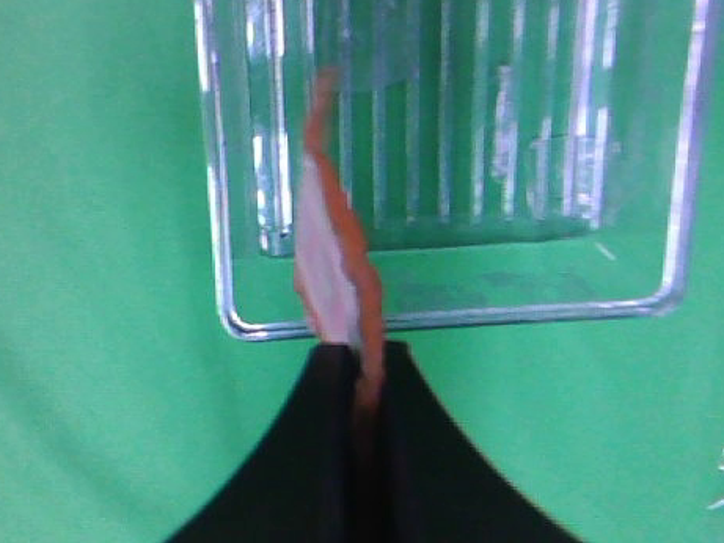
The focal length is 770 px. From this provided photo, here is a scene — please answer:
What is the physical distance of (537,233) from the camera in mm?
267

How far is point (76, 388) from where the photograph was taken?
0.275 metres

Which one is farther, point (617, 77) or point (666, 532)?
point (666, 532)

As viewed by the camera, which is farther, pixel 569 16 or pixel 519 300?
pixel 519 300

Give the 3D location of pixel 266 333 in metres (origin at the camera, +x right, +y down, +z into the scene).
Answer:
(-0.027, 0.017, 0.223)

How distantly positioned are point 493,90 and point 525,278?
0.226 feet

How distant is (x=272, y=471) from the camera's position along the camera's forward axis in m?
0.084

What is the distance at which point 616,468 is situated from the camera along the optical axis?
0.309m

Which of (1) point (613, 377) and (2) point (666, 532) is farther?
(2) point (666, 532)

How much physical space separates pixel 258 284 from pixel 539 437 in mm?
122

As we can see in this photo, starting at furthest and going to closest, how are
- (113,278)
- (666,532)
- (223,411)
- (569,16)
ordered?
(666,532) > (223,411) > (113,278) > (569,16)

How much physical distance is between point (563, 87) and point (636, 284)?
79mm

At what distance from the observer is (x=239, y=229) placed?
10.12 inches

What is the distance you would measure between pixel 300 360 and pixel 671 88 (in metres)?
0.155

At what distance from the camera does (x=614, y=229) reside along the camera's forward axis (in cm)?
27.1

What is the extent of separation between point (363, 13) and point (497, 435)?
0.163 meters

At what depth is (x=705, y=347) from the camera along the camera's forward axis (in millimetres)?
293

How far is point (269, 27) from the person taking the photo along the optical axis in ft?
0.761

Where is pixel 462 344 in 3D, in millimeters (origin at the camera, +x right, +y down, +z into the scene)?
(36, 26, 283)

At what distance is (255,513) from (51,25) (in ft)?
0.650

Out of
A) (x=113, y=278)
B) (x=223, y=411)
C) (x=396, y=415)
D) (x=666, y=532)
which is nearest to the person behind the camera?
(x=396, y=415)

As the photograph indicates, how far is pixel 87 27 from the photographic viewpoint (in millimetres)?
228

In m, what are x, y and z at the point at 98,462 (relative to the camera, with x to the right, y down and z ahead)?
(-0.094, 0.068, 0.287)
